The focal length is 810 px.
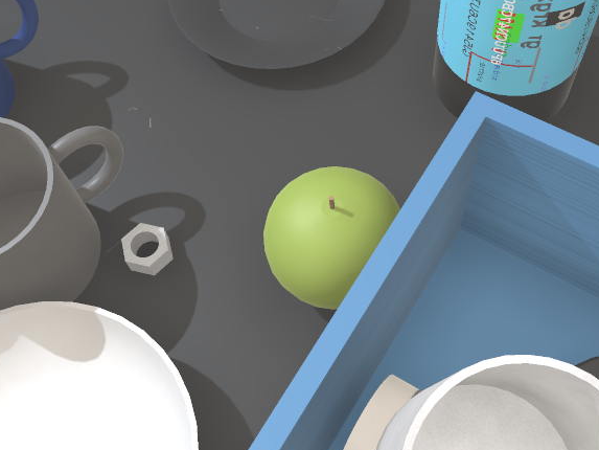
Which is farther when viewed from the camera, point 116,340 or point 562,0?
point 116,340

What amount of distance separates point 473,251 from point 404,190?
57 millimetres

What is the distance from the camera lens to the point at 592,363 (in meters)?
0.428

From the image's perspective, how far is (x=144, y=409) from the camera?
43.7 centimetres

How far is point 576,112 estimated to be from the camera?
510 millimetres

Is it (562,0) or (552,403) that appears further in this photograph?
(562,0)

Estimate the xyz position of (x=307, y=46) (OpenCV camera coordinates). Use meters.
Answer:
(0.006, -0.117, 0.535)

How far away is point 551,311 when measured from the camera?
451mm

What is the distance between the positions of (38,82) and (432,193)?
317 millimetres

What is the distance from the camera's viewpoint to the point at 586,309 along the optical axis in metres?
0.450

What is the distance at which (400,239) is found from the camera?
350mm

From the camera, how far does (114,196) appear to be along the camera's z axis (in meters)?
0.510

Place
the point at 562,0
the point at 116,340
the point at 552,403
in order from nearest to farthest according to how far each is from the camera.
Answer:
1. the point at 552,403
2. the point at 562,0
3. the point at 116,340

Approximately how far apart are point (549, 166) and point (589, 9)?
100 millimetres

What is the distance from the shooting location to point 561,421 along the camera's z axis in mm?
337

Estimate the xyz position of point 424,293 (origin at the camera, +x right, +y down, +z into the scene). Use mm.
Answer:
(71, 39, 462)

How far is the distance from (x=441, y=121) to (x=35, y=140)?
0.245m
